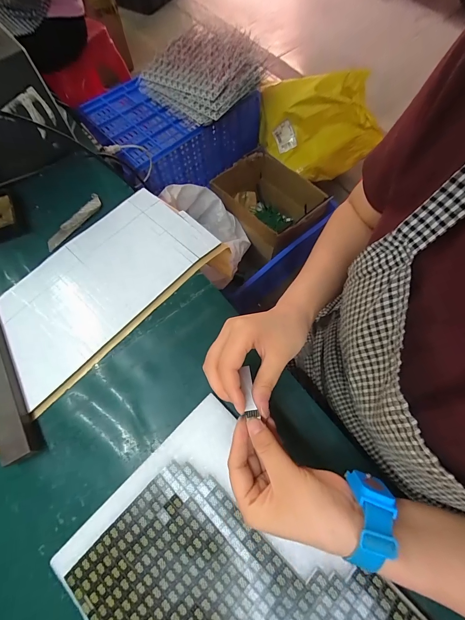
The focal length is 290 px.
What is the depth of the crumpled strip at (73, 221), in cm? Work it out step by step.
Edge pixels: (48, 248), (99, 198)
True size ≈ 10.4 cm
Apparent size = √((99 − 48)² + (248 − 198)²) = 71 px
Distance = focal length × true size ÷ apparent size = 290 × 10.4 ÷ 71 = 42.5 cm
